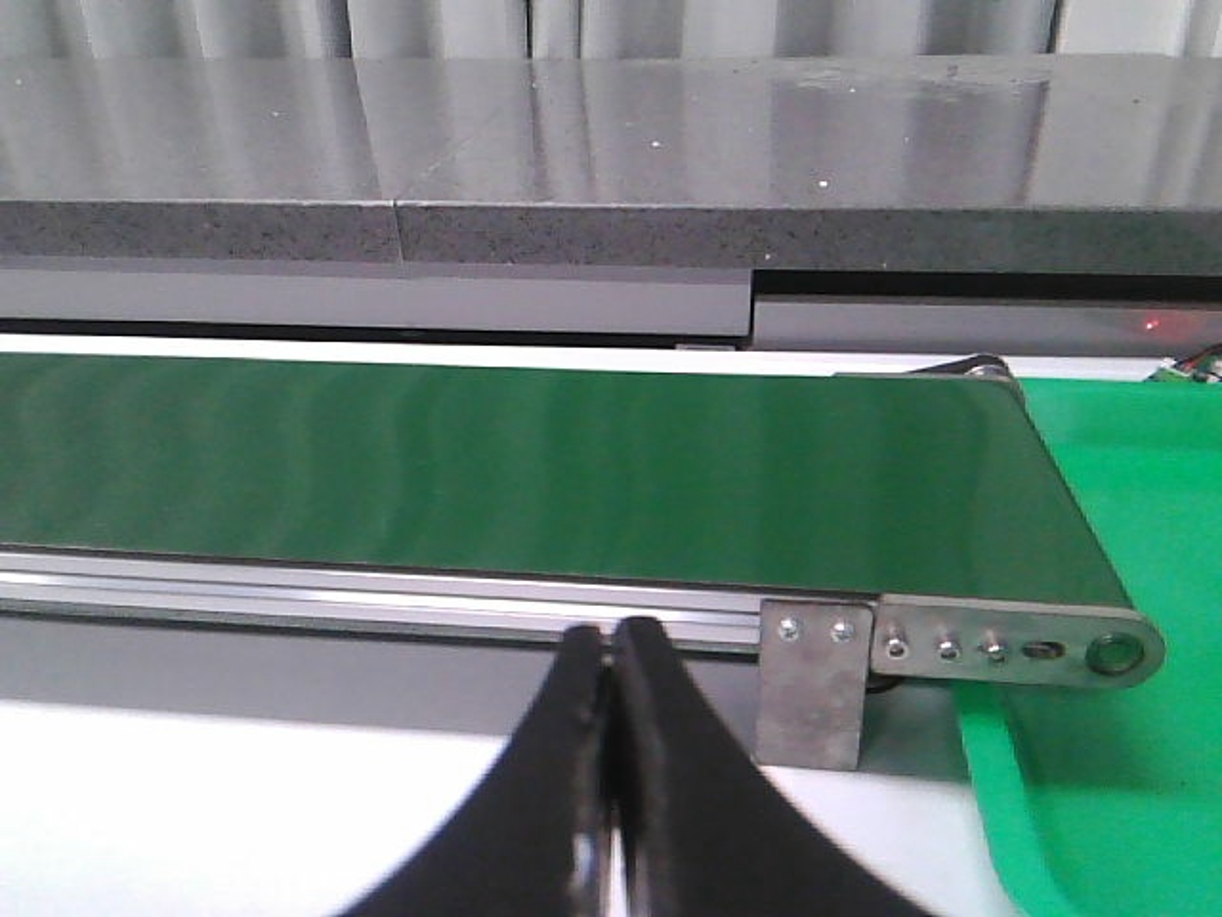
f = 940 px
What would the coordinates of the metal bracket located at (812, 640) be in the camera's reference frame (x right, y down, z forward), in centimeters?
[6.4, 6.3, 28.9]
